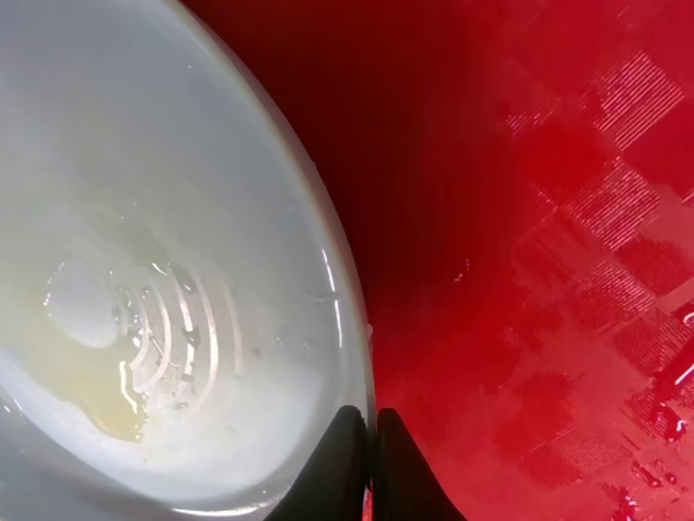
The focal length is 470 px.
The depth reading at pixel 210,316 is 4.9 inches.
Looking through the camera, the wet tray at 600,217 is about 3.2 inches away.
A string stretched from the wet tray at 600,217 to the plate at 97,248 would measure 4.8 inches.
